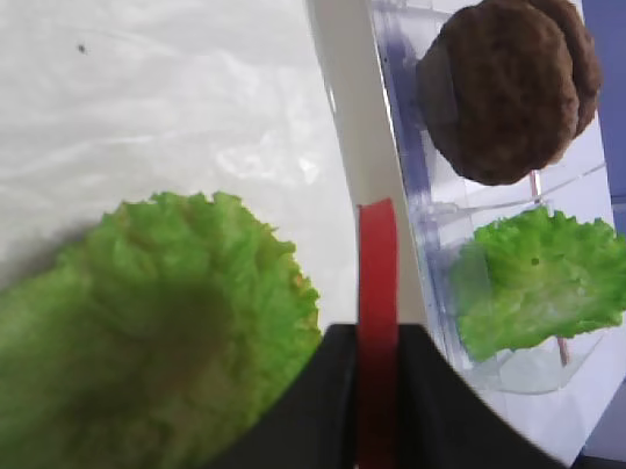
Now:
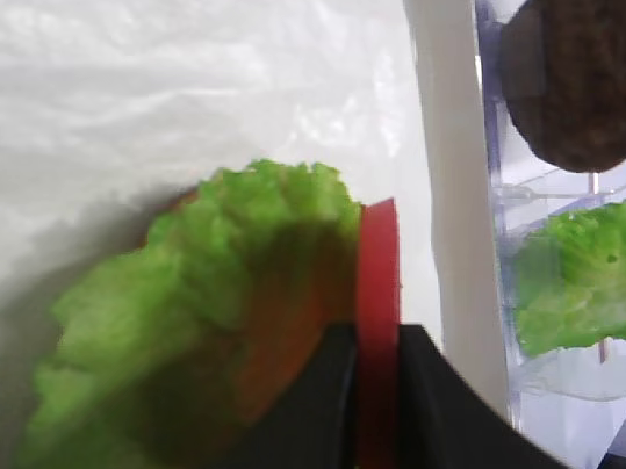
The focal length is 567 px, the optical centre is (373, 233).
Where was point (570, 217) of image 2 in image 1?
[495, 227]
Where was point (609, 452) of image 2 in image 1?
[582, 453]
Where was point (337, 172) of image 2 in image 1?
[239, 199]
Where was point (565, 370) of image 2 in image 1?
[509, 371]
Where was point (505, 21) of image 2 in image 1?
[420, 58]
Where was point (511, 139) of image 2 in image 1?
[440, 161]
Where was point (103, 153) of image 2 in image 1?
[28, 197]
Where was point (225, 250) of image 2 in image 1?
[130, 270]
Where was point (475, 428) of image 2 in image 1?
on the gripper
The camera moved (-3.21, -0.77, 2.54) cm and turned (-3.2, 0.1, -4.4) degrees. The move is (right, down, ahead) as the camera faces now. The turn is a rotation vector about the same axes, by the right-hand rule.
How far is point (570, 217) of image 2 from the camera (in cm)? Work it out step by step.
Same point in image 1: (495, 227)
Lens distortion: small
With the camera's turn undone = (495, 227) rotated by (3.2, -0.1, 4.4) degrees = (495, 205)
Parallax in x = 495 - 570 = -75 px
Pixels from centre = 495 - 373 = 122 px
Depth = (focal length · move right - pixels from centre · move ahead) / parallax = (567 · (-3.21) - 122 · 2.54) / (-75) = (-1820.07 - 309.88) / (-75) = -2129.95 / (-75) = 28.4 cm
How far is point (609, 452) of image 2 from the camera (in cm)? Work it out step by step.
Same point in image 1: (582, 453)
Lens distortion: small
With the camera's turn undone = (582, 453) rotated by (3.2, -0.1, 4.4) degrees = (561, 432)
Parallax in x = 561 - 609 = -48 px
Pixels from centre = 561 - 373 = 188 px
Depth = (focal length · move right - pixels from centre · move ahead) / parallax = (567 · (-3.21) - 188 · 2.54) / (-48) = (-1820.07 - 477.52) / (-48) = -2297.59 / (-48) = 47.9 cm
